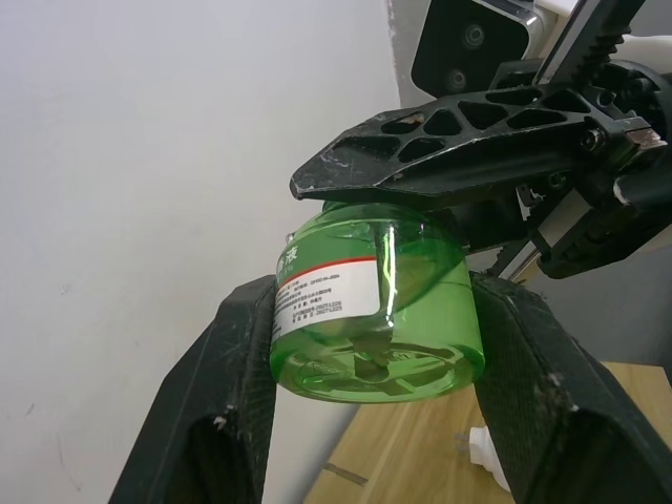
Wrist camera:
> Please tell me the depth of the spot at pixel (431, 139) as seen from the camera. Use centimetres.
8.6 cm
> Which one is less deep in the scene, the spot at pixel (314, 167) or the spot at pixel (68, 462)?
the spot at pixel (314, 167)
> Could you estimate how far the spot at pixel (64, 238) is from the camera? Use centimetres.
21.5 cm
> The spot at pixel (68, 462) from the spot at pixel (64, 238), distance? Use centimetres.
11.5 cm
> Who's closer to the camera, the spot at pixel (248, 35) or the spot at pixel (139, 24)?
the spot at pixel (139, 24)
